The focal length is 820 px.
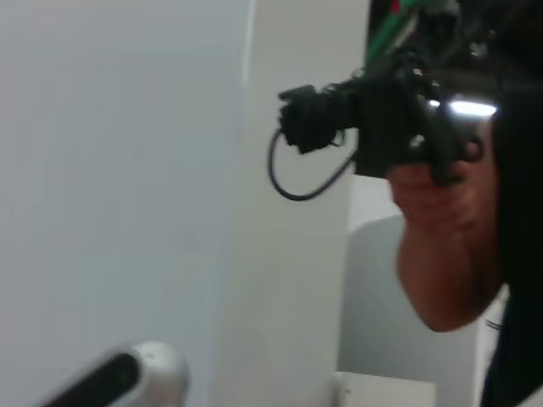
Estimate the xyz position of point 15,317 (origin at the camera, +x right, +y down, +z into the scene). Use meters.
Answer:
(-0.225, 0.100, 0.712)

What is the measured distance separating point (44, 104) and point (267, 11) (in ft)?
4.340

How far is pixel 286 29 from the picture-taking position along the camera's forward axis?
201.0 cm

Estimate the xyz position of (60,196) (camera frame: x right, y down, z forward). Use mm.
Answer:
(-192, -6, 741)

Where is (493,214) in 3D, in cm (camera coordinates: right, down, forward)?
(24.2, 1.2, 92.4)

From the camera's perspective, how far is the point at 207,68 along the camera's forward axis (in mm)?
791

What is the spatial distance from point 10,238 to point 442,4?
66.8 cm

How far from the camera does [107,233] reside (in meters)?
0.740

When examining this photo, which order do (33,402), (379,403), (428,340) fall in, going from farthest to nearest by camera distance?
(428,340) → (379,403) → (33,402)

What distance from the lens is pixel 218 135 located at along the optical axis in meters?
0.778

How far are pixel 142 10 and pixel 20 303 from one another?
0.302 meters

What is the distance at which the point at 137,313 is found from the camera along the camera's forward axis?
0.728m

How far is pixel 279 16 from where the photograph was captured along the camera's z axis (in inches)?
79.27

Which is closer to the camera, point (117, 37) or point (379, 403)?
point (117, 37)

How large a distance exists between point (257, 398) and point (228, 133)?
3.740 ft

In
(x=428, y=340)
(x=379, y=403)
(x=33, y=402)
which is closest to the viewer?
(x=33, y=402)

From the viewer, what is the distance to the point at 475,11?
4.081ft

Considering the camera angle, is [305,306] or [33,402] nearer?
[33,402]

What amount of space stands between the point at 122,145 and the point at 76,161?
0.045m

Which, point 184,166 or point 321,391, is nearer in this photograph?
point 184,166

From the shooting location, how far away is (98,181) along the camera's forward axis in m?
0.750

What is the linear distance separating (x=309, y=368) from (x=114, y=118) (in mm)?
1196

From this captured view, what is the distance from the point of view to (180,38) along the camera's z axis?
2.605 ft
